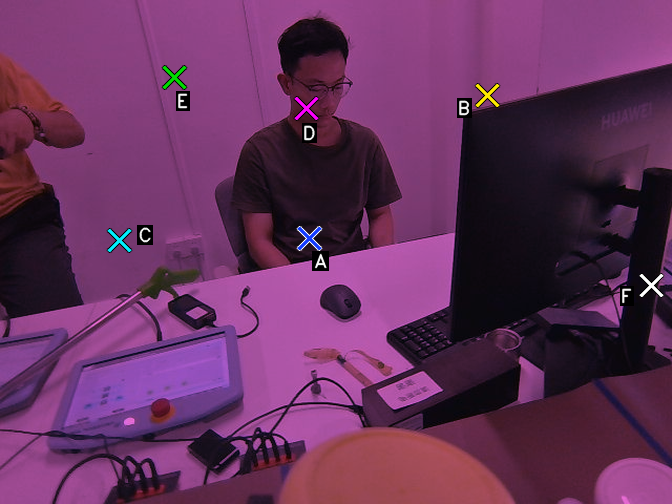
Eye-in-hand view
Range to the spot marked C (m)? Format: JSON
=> {"result_m": 2.31}
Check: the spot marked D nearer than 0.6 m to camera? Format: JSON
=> {"result": false}
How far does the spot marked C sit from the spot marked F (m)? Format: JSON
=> {"result_m": 2.21}
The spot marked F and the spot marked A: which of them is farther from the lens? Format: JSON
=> {"result": "spot marked A"}
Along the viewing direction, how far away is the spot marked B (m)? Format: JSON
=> {"result_m": 2.06}
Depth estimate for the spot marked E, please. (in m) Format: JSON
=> {"result_m": 2.09}
